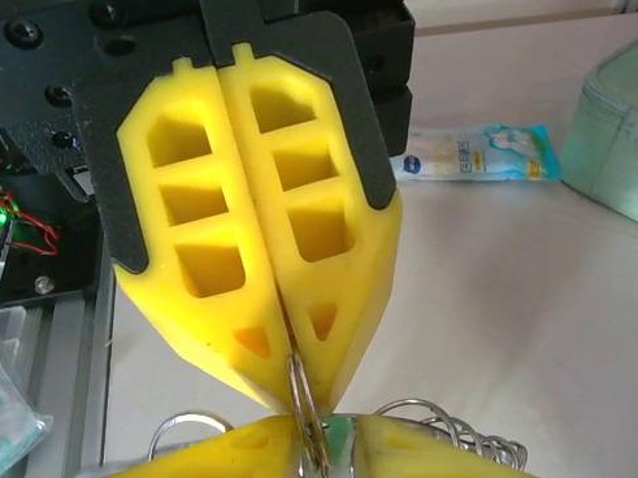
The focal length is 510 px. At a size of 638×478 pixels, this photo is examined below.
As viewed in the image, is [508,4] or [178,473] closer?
[178,473]

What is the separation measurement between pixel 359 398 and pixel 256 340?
242 millimetres

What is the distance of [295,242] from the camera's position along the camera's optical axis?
0.311 ft

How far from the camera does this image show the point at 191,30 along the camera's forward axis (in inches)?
4.16

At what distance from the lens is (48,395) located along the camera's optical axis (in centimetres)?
31.7

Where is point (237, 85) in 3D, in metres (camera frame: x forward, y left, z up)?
(0.096, 0.015, 0.029)

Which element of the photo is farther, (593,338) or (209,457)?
(593,338)

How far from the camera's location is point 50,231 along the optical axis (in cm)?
39.5

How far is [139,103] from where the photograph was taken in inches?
3.66

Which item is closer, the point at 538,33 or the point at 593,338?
the point at 593,338

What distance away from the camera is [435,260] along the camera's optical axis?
0.39 m

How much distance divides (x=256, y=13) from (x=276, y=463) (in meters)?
0.08

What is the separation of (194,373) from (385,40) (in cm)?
25.2

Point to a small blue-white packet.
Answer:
(474,152)

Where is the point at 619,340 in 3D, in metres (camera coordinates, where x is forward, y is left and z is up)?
(0.334, -0.200, -0.068)

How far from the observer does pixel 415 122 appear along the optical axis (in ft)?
1.75

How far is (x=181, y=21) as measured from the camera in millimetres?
107

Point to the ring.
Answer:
(299,394)
